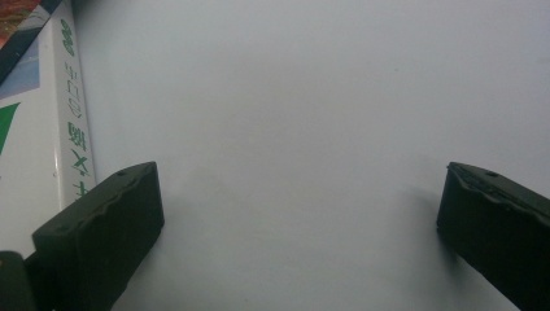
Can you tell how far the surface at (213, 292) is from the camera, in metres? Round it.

0.08 metres.

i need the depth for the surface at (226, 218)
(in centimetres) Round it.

10 centimetres.

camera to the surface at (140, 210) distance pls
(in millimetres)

73 millimetres.

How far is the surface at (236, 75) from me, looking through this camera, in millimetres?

124 millimetres.

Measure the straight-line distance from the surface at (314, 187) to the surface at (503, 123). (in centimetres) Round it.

8 centimetres.

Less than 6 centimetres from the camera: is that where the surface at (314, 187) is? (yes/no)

No.

